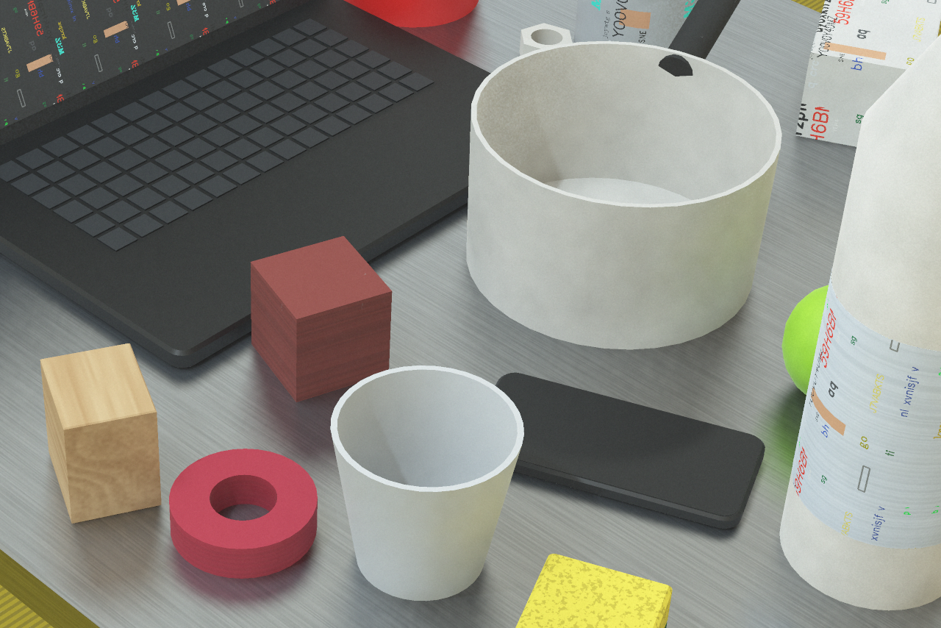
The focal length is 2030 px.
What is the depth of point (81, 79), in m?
1.240
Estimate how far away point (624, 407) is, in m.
1.051
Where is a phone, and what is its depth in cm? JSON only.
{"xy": [634, 451], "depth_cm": 102.3}
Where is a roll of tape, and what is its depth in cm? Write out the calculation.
Position in the image: (243, 539)
Opposite edges: (170, 513), (317, 513)
Apparent size = 317 - 170 = 147 px
True size ≈ 6.9 cm
Distance = focal length · true size / apparent size = 2030 · 6.9 / 147 = 95.3 cm
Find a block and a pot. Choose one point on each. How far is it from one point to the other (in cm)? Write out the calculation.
Block: at (101, 432), depth ≈ 94.4 cm
Pot: at (620, 154), depth ≈ 121.8 cm
Difference in the image plane ≈ 30.2 cm
Depth difference = 121.8 - 94.4 = 27.4 cm
Total distance = √(difference in the image plane² + depth difference²) = √(30.2² + 27.4²) = 40.8 cm
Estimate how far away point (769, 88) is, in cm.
133.1
